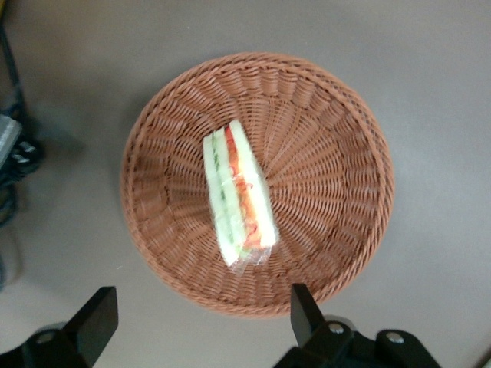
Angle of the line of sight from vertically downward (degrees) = 12°
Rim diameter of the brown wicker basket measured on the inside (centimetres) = 27.4 centimeters
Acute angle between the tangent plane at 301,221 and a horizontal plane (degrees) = 3°
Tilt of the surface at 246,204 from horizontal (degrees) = 37°
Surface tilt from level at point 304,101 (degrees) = 60°
